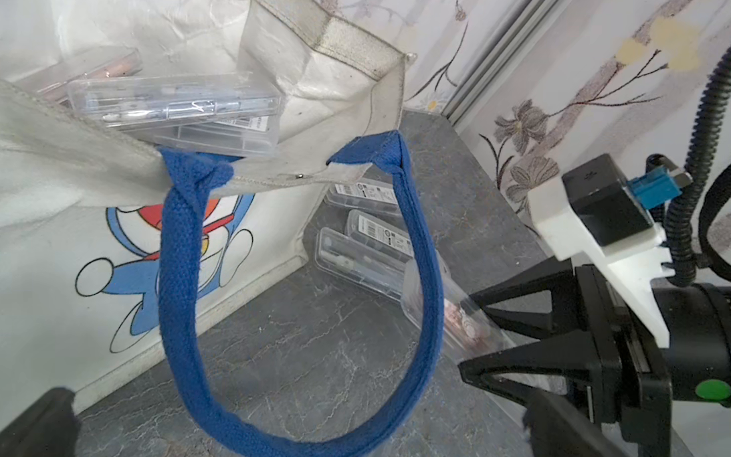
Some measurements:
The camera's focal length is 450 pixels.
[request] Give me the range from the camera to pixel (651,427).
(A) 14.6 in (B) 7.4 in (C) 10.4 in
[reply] C
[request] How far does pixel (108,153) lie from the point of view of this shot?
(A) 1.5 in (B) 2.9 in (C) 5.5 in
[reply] C
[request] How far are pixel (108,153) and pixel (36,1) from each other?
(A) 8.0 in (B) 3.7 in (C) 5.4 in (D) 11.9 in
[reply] A
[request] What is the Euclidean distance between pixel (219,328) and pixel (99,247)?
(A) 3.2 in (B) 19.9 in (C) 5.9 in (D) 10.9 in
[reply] C
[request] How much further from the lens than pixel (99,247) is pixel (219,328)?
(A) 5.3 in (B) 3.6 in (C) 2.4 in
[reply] A
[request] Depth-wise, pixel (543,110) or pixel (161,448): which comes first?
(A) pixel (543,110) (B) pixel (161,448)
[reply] B
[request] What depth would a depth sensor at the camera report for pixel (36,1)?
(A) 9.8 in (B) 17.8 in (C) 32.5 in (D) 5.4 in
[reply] A
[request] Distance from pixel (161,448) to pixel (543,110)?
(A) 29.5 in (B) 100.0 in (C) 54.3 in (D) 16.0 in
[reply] A
